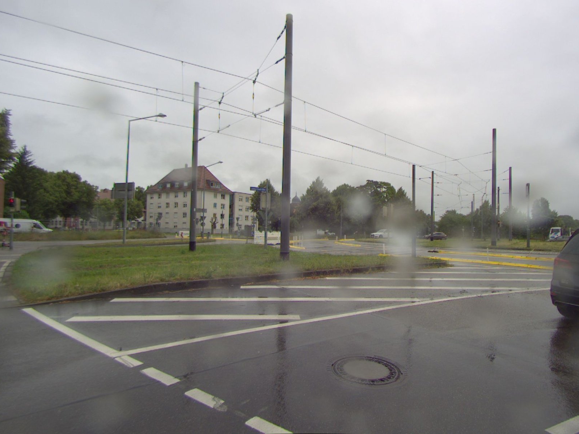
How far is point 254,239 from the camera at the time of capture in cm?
2718

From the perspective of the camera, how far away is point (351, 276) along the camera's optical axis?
30.4ft

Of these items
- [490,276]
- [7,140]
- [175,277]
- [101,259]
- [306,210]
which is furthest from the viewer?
[306,210]

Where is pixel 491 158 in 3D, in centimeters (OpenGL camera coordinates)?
(1533, 430, -2616)

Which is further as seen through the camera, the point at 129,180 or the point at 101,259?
the point at 129,180

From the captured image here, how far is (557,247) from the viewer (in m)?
4.98

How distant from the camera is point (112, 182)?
2975 centimetres

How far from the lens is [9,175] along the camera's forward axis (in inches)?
3208

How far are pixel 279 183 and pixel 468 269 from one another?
6763mm

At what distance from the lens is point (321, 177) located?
74.2 meters

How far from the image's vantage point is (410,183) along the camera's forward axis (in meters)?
13.4

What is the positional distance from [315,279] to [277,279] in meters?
1.31

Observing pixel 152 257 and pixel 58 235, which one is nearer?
pixel 152 257

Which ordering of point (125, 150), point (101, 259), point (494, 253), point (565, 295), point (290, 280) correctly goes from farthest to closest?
point (125, 150) > point (494, 253) > point (101, 259) > point (290, 280) > point (565, 295)

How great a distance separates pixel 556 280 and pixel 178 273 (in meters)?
6.96

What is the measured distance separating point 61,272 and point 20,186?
8953 centimetres

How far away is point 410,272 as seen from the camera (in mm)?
10107

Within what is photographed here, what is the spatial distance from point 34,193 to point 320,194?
211ft

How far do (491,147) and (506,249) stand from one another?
951 cm

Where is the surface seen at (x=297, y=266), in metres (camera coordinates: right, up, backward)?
(0.23, -1.26, -9.51)

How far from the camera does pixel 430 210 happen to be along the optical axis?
45132 mm

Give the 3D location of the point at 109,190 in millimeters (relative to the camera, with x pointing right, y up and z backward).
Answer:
(-14606, 2111, -29971)

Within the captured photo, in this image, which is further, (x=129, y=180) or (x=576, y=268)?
(x=129, y=180)
